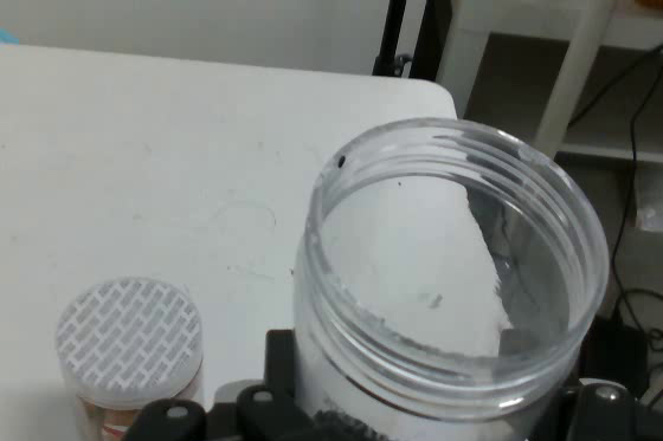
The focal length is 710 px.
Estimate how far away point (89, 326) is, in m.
0.319
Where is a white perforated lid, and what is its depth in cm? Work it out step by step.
Pixel: (129, 341)
Endpoints: (57, 351), (201, 335)
Apparent size = √((201 - 57)² + (351 - 335)²) = 145 px
Physical size ≈ 6.1 cm
Depth = focal length · physical size / apparent size = 710 · 6.1 / 145 = 29.9 cm
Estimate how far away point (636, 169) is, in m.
1.331
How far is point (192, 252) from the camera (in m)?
0.513
